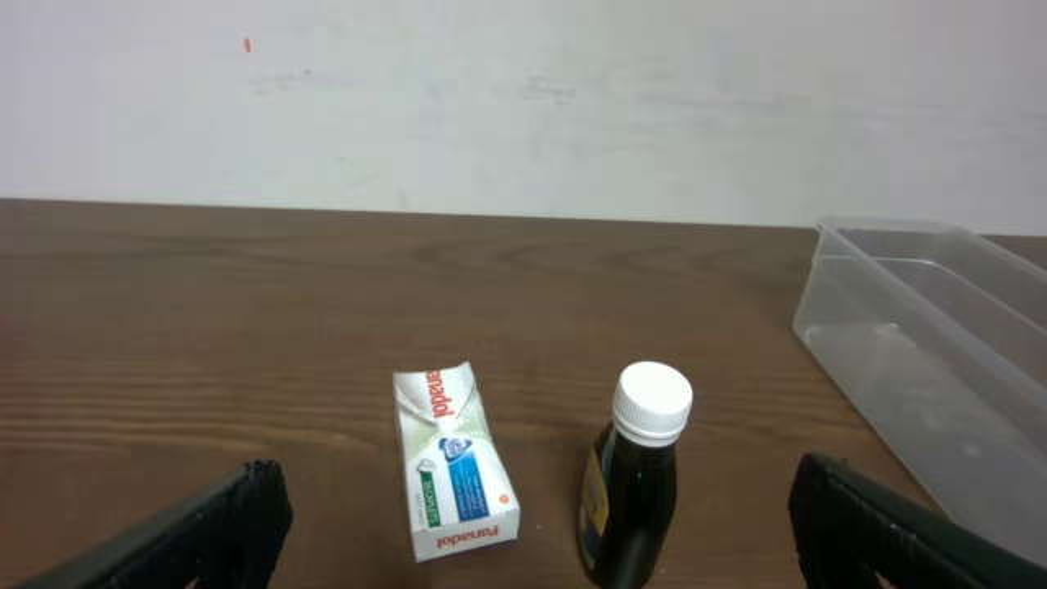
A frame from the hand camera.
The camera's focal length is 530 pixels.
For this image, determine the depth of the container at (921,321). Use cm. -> 31.3
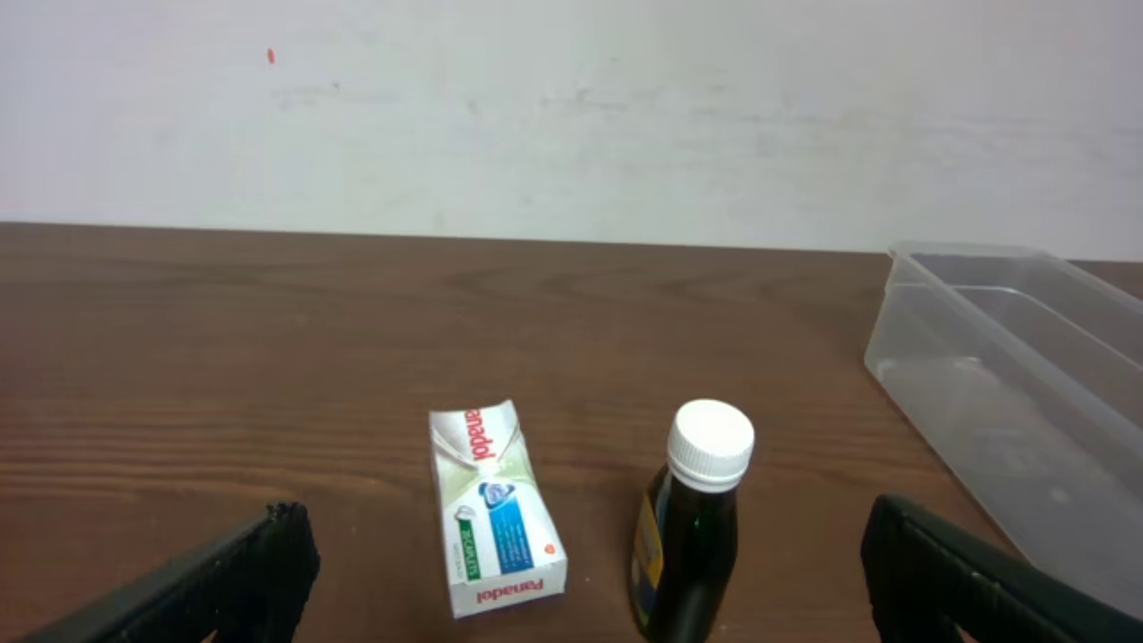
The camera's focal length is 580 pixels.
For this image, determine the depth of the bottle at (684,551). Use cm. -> 22.0
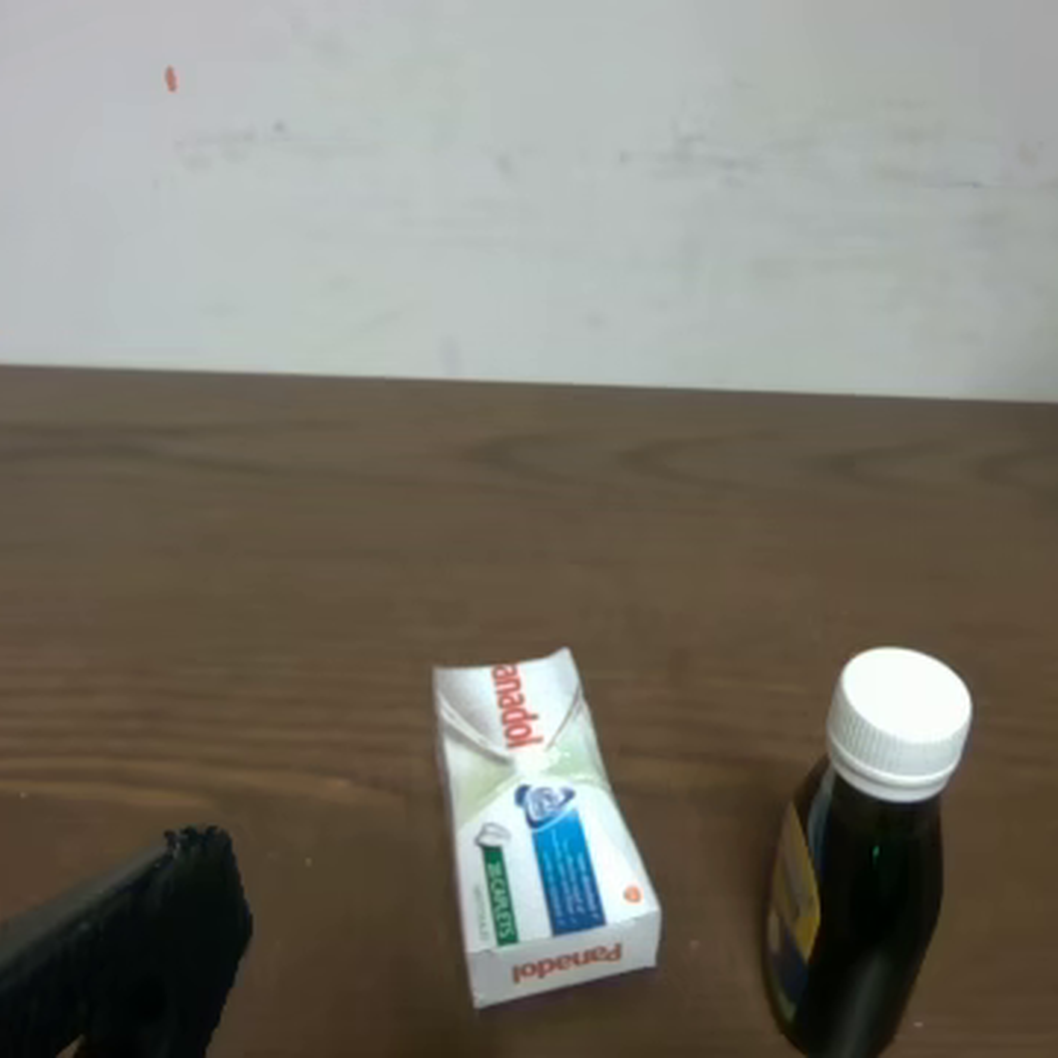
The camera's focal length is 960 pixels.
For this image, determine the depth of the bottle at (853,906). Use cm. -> 22.0
